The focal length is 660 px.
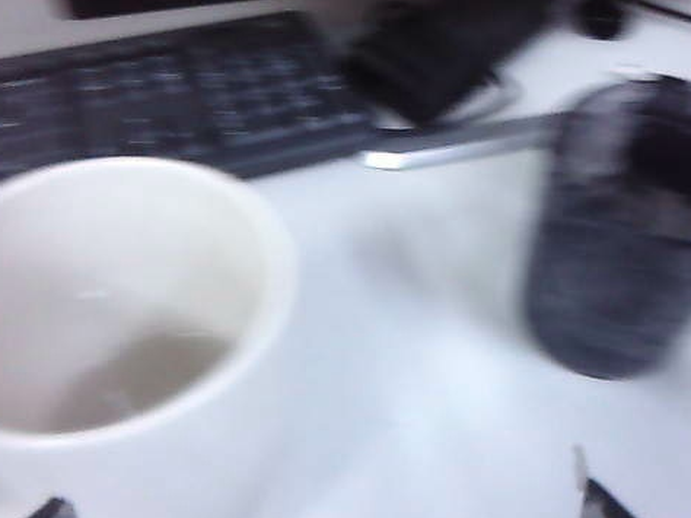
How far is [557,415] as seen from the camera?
0.26 metres

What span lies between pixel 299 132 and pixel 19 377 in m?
0.19

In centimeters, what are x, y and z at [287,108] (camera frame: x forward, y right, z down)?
(35.5, -3.1, -8.0)

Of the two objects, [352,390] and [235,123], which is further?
[235,123]

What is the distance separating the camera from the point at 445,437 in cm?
25.7

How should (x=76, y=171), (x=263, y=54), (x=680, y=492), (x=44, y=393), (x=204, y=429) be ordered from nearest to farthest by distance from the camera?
1. (x=204, y=429)
2. (x=76, y=171)
3. (x=44, y=393)
4. (x=680, y=492)
5. (x=263, y=54)

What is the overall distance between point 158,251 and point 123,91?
0.660ft

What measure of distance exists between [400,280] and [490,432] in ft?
0.28

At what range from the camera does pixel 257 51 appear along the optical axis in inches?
15.41

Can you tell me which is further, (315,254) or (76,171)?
(315,254)

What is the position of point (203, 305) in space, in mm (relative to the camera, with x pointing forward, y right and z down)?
(209, -44, 14)

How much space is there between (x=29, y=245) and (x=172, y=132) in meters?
0.17

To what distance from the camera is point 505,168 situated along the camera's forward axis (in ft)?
1.20

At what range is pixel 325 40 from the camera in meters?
0.41

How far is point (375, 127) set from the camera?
35.8 cm

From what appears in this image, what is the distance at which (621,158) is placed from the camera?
9.17 inches

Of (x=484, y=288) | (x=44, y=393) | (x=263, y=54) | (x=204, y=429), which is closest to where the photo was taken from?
(x=204, y=429)

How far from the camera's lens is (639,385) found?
0.27m

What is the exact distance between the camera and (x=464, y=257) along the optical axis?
12.62 inches

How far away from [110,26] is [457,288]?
0.971 ft

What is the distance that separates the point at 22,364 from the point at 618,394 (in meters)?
0.22

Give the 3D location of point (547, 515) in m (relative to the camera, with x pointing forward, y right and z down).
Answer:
(0.236, 0.072, 0.092)

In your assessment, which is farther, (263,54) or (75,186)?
(263,54)
